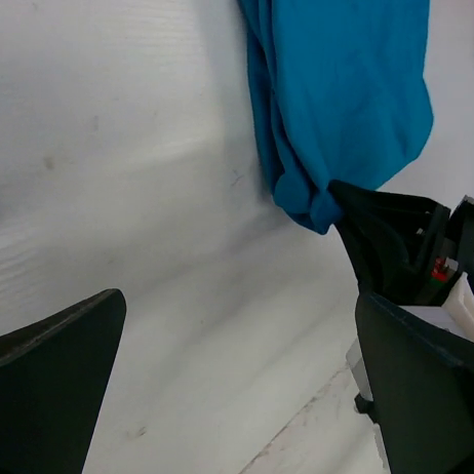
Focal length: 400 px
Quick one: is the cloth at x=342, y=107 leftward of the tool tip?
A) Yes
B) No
B
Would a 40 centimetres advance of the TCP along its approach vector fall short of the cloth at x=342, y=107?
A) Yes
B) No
B
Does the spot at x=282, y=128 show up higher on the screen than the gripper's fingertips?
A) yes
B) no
A
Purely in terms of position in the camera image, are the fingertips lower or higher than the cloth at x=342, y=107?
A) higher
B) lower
B
